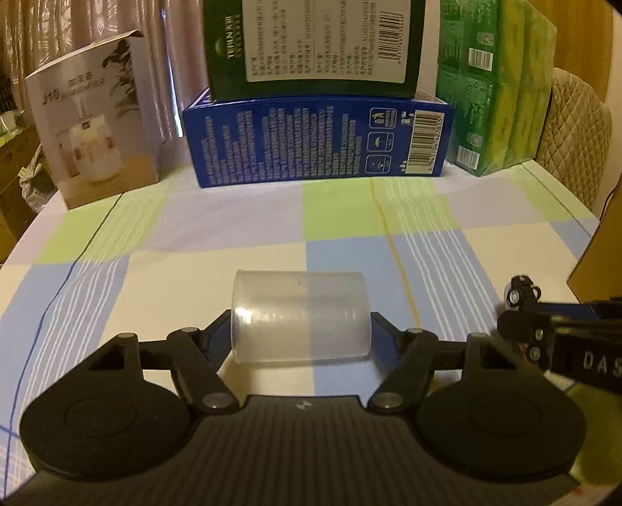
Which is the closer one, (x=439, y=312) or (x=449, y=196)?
(x=439, y=312)

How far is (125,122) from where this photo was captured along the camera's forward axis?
234 mm

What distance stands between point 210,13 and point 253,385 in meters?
0.272

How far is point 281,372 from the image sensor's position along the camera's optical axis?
0.151 m

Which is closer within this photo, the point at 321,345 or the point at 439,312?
the point at 321,345

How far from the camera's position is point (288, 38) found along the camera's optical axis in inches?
7.84

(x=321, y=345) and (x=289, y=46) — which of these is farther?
(x=289, y=46)

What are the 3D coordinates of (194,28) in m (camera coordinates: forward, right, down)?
(0.808, -0.427, -0.840)

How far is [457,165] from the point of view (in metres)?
0.338

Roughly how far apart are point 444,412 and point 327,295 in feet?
0.322

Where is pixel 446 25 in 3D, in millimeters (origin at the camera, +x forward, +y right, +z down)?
(247, 169, -275)

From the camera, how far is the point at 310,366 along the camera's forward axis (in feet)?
0.506

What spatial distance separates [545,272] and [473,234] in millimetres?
82

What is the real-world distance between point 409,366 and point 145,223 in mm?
253

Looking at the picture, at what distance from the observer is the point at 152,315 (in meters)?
0.174

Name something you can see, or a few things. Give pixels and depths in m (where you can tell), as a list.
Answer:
- checked tablecloth (194, 241): 0.227 m
- clear cup (299, 316)

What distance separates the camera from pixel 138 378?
0.204 ft

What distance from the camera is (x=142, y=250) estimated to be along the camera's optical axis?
218mm
